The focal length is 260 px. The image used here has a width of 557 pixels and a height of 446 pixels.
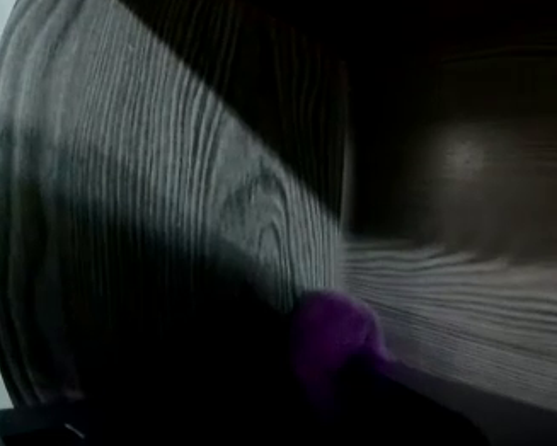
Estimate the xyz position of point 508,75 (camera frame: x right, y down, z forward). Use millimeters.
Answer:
(85, -59, 67)

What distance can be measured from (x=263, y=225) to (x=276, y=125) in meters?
0.039

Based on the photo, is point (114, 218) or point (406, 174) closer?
point (114, 218)

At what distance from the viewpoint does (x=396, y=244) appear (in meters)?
0.109

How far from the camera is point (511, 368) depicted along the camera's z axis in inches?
2.51

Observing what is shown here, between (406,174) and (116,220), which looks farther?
(406,174)

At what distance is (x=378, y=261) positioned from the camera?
0.117 meters

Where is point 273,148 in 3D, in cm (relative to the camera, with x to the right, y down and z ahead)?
(-0.2, -2.8, 9.7)

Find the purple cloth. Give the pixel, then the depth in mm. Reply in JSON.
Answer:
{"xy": [333, 327], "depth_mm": 98}

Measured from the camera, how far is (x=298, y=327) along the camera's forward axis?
0.102m

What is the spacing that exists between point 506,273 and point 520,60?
0.272 feet

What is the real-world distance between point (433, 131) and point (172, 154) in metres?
0.100

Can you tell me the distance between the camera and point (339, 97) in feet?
0.389

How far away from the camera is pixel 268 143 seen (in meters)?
0.096

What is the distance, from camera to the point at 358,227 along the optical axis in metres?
0.127

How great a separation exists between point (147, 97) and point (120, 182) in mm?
25

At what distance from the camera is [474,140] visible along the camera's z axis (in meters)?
0.080
